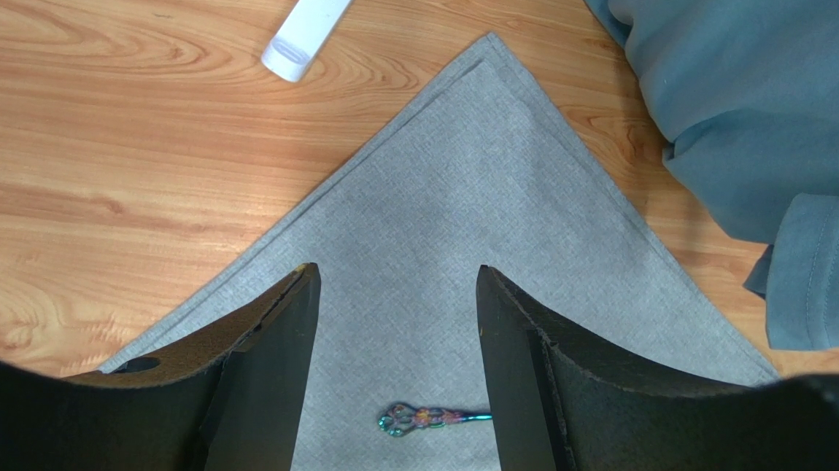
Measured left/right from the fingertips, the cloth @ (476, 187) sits 6.0 centimetres to the right.
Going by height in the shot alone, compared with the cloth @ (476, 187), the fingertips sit lower.
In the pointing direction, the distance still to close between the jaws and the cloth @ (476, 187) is 18.0 centimetres.
